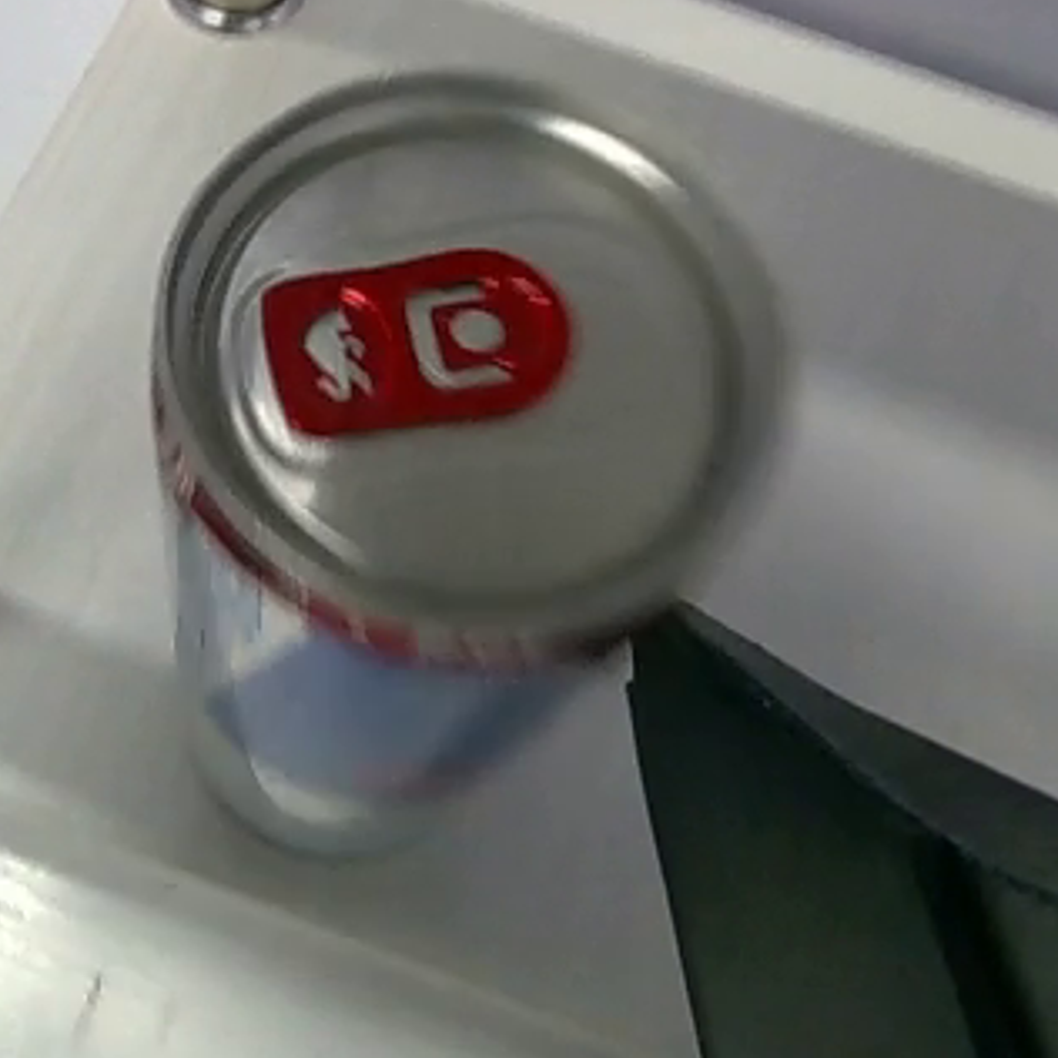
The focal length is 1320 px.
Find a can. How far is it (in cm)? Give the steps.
Position in the image: (467, 336)
Edge pixels: (164, 485), (774, 423)
Apparent size = √((774 − 164)² + (485 − 423)²) = 613 px
Actual size ≈ 4.9 cm
Distance from the camera = focal length × actual size ÷ apparent size = 1320 × 4.9 ÷ 613 = 10.6 cm
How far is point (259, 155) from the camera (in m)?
0.107
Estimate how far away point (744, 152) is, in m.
0.280
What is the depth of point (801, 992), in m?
0.095
